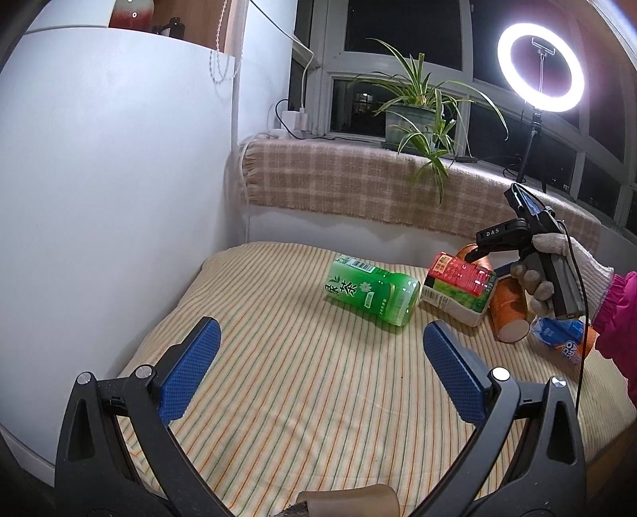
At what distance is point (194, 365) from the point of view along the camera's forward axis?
0.080 meters

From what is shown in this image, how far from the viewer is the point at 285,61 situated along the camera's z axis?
0.547 m

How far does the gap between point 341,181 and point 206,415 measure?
41.1 centimetres

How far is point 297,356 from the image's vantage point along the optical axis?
0.245 metres

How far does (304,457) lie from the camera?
0.475 feet

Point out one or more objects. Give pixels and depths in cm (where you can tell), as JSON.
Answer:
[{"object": "green bottle", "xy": [372, 292], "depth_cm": 28.6}, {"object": "red-green carton", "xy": [458, 288], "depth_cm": 27.4}, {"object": "plant", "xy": [414, 119]}, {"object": "checked ledge", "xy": [398, 183], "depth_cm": 41.5}, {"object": "blue-orange bottle", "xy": [565, 344]}, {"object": "cups", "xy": [508, 306], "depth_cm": 25.8}]

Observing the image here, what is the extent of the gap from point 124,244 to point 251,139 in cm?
32.8

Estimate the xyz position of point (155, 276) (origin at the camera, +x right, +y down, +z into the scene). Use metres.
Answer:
(-0.244, 0.038, 0.306)

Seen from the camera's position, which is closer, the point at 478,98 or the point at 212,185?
the point at 212,185

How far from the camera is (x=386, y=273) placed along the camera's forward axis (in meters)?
0.299

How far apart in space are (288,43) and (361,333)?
774 mm

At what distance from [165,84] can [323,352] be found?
0.409 m

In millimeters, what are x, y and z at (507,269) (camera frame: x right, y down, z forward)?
(308, 28, 315)

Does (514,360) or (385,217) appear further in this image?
(385,217)

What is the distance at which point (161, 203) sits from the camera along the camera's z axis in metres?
0.298

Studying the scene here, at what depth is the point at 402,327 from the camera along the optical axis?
0.965 ft

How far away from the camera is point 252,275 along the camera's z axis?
1.229 ft
